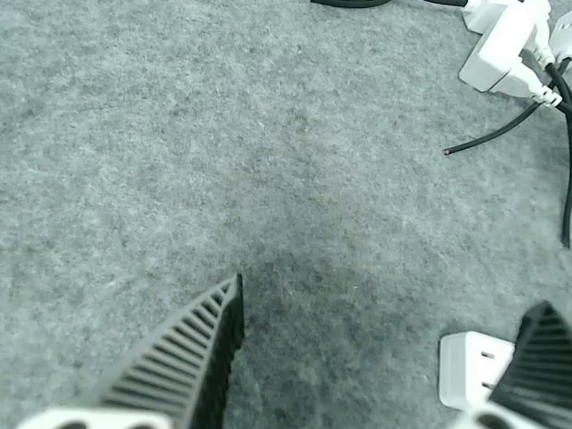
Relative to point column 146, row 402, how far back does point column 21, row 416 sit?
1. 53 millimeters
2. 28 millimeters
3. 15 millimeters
1
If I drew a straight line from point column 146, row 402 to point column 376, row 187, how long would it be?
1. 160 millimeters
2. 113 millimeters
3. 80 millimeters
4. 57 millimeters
1
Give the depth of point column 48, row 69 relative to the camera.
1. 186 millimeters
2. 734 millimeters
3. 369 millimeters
1
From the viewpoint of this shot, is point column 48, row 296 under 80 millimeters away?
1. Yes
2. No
2
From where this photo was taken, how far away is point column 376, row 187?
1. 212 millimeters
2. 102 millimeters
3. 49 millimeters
1
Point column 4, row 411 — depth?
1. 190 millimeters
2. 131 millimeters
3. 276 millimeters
2
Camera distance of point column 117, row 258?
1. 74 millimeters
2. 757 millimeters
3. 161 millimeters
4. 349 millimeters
3
